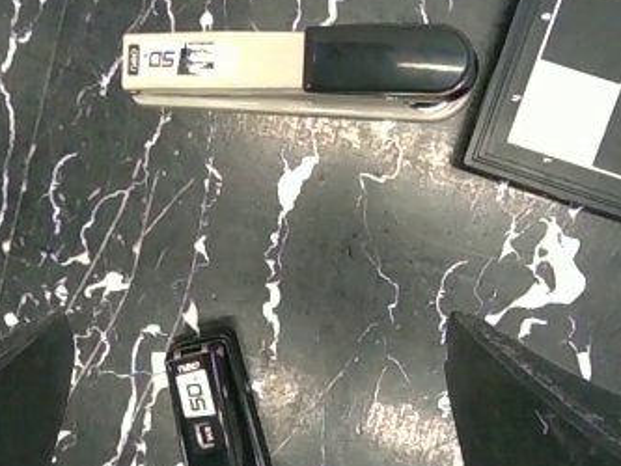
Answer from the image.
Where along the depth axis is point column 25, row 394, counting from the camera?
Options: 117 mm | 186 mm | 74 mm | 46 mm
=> 117 mm
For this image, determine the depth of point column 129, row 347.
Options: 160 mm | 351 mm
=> 351 mm
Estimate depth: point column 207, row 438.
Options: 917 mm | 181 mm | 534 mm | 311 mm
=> 311 mm
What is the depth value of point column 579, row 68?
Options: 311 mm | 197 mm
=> 311 mm
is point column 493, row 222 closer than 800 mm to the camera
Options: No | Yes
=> Yes
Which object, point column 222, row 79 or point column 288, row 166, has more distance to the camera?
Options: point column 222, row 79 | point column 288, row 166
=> point column 288, row 166
